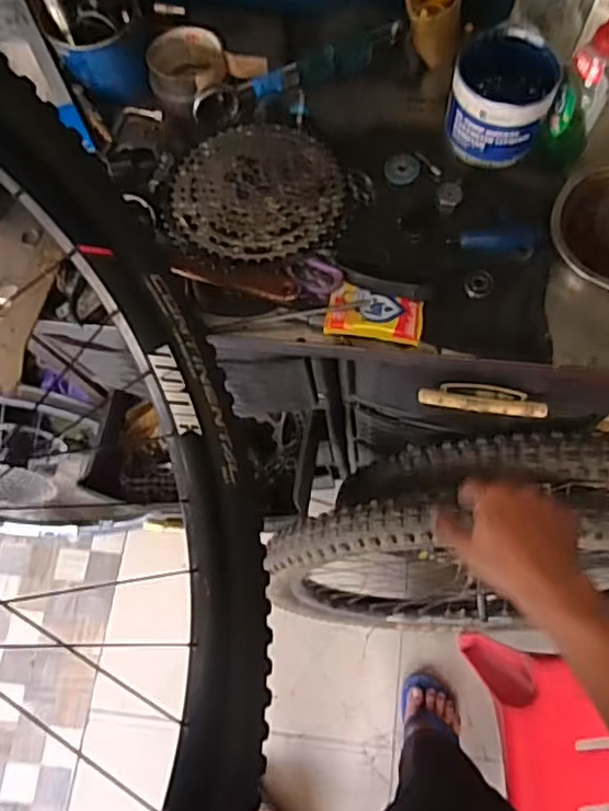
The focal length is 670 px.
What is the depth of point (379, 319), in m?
0.632
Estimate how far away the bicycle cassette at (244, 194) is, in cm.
67.5
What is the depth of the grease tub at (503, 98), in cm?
68.9
